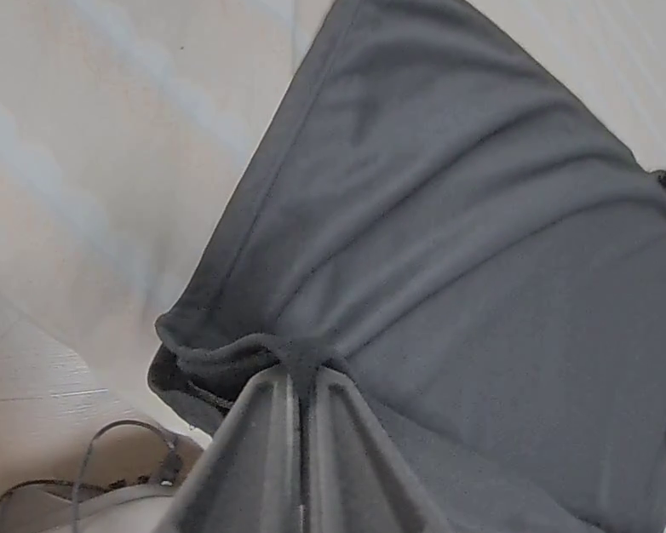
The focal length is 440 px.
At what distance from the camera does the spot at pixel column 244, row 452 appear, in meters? 0.076
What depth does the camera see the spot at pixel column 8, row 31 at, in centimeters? 15.4
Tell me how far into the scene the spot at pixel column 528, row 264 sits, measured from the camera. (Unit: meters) 0.308
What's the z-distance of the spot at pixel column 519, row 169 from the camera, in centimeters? 30.8
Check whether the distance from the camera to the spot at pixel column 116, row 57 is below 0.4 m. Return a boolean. True
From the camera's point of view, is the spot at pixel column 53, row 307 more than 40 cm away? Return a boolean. False
